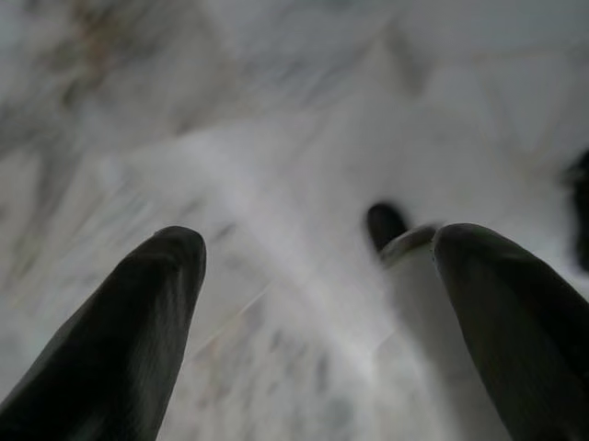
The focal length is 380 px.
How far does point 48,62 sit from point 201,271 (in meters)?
0.971

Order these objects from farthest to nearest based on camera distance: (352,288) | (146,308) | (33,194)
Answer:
(33,194) → (352,288) → (146,308)

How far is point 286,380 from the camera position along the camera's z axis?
2.165 feet

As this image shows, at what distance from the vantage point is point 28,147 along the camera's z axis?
0.832 m

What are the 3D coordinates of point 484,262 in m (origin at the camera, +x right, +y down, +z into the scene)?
(0.039, 0.009, 0.077)

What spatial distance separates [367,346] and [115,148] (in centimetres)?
63.8

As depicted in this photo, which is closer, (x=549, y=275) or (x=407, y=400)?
(x=549, y=275)

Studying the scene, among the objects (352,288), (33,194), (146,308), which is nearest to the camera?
(146,308)

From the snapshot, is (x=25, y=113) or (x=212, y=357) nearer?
(x=212, y=357)

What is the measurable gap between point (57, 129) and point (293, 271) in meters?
0.634

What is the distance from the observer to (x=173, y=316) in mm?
75

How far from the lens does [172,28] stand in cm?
72.3

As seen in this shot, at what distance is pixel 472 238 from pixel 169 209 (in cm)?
65.0

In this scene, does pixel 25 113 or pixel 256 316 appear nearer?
pixel 256 316

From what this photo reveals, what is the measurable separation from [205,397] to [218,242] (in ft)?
0.987

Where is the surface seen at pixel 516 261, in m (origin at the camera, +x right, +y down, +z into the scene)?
(0.044, 0.008, 0.074)

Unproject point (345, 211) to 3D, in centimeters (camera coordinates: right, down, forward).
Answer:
(7.7, -1.4, 59.6)

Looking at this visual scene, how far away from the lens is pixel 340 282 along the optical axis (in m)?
0.616

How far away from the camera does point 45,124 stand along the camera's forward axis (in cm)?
82.9

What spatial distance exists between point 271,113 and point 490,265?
0.551 m

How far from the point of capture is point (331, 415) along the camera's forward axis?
659 mm

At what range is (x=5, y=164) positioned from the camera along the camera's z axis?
83.6 cm

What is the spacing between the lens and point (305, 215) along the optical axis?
0.605m
